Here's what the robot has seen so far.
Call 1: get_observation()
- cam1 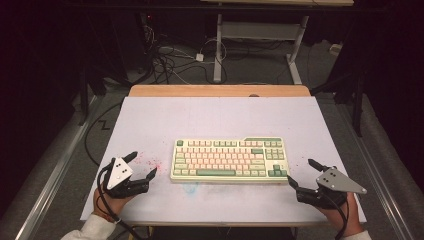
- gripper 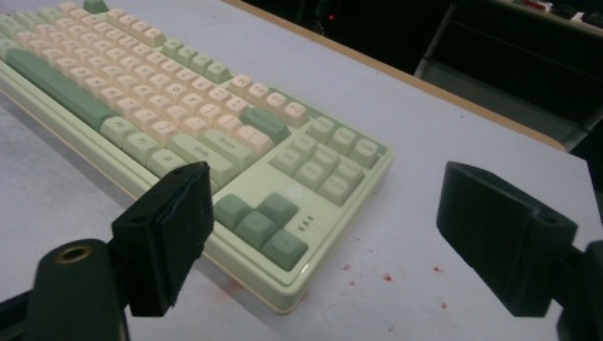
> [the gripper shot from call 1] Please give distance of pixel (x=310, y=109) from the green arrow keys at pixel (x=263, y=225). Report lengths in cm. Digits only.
13.2
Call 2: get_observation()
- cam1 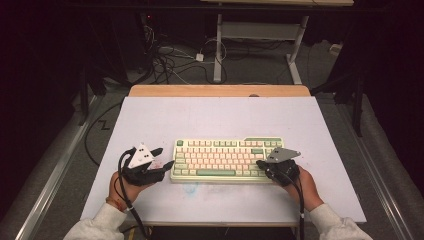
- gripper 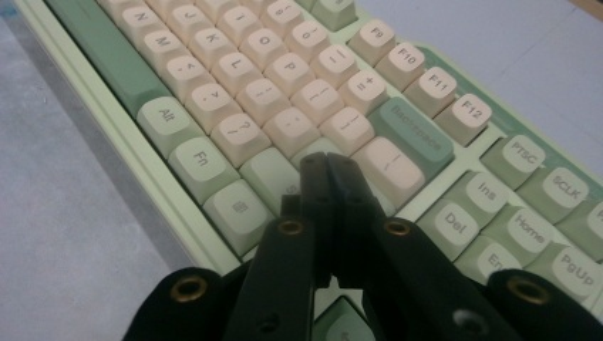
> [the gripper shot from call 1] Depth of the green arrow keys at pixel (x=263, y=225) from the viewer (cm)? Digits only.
16.9
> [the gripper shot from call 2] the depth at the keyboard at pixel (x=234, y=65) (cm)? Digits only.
13.3
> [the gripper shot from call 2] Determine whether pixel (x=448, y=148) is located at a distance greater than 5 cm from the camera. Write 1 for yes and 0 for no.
1
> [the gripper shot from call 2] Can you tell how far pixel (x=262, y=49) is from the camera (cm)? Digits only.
14.0
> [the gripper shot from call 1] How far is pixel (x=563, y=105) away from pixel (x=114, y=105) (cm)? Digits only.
172.6
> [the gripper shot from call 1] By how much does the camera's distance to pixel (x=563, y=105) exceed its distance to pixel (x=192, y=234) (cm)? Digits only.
126.1
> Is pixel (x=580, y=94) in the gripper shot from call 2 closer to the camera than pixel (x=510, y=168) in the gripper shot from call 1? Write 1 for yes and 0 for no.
1
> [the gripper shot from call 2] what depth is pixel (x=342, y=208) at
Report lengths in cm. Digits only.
7.7
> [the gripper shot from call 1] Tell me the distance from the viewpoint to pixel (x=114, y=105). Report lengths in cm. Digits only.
22.3
